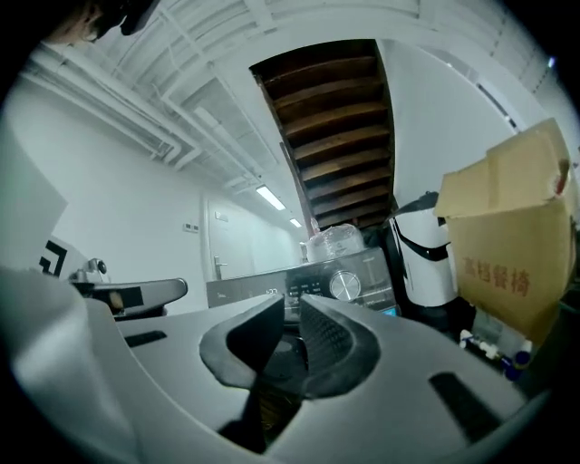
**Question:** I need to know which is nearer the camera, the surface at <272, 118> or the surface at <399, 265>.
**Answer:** The surface at <399, 265>.

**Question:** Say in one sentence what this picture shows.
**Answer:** A wide-angle gripper camera view of an appliance with a control panel and round knob, with a cardboard box to the right and the underside of a wooden staircase above.

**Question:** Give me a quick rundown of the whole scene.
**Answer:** It's a white-walled indoor space with pipes and strip lights along the ceiling and a door further back. Dark gripper jaws sit in the foreground, facing an appliance panel with something in clear plastic on top. A white and black container and a cardboard box stand on the right, and wooden stairs rise overhead.

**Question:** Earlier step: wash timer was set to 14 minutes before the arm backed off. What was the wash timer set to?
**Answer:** 14 minutes

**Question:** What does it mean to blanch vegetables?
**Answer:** Boil briefly, then cool in ice water

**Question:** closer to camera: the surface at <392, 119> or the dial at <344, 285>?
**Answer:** The dial at <344, 285>.

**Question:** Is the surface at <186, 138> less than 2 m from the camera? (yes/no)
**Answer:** Yes.

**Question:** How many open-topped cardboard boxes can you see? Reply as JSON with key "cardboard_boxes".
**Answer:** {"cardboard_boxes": 1}

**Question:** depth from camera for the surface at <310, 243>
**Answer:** 1.246 m.

